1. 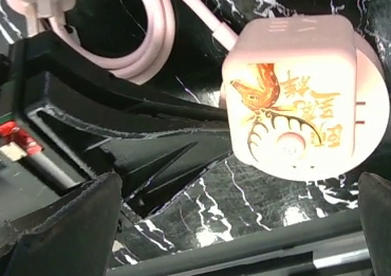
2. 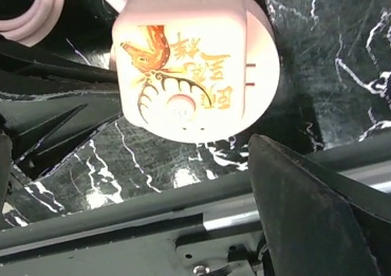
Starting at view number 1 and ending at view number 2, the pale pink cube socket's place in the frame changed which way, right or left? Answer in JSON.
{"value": "left"}

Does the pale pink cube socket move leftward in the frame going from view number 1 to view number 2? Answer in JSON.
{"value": "yes"}

